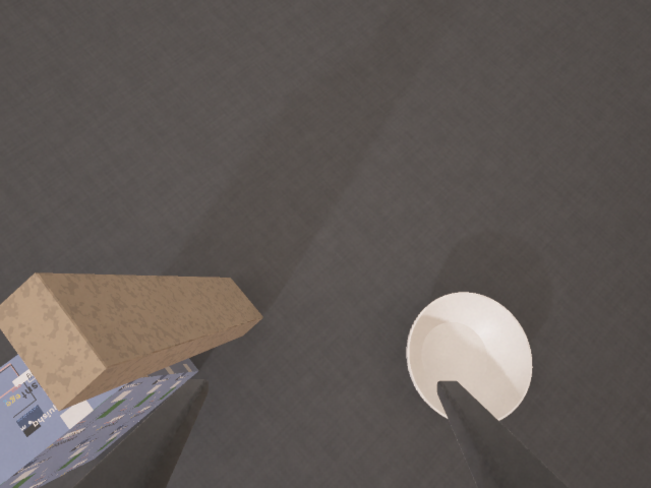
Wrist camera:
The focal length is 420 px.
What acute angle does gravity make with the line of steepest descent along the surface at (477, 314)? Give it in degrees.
40
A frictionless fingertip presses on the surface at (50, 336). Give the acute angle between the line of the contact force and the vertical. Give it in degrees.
16
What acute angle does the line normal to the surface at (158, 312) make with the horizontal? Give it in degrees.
16
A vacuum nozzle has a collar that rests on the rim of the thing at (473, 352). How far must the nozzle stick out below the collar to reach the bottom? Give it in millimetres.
31
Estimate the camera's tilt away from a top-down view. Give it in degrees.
16
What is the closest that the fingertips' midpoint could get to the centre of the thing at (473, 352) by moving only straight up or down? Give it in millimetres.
131
